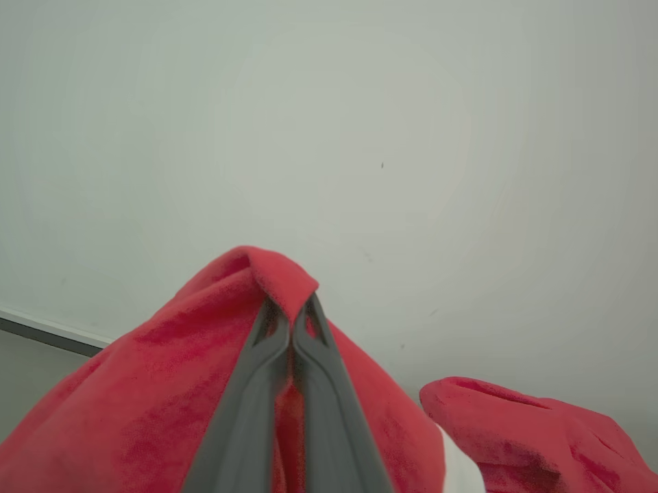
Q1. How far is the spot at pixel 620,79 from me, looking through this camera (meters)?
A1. 0.531 meters.

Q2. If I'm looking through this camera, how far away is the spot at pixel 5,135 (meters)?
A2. 0.587 meters.

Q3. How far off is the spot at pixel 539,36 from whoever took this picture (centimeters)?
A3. 52.0 centimeters.

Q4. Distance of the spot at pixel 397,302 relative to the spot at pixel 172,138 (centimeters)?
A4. 51.9 centimeters.

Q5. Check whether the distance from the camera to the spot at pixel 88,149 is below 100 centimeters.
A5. Yes.

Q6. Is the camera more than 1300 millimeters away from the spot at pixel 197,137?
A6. No.

